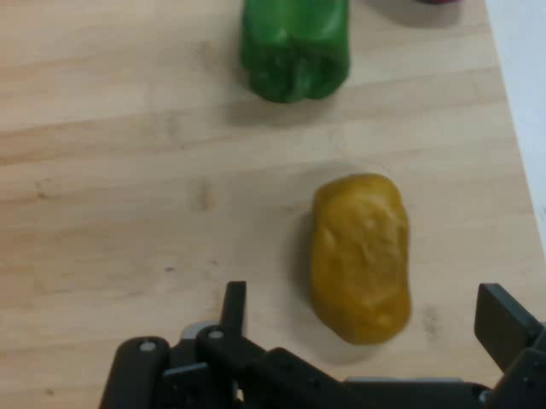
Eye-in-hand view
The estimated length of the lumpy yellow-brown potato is 9.3 cm.
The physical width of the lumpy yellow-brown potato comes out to 5.2 cm.
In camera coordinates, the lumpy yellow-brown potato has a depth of 27.1 cm.
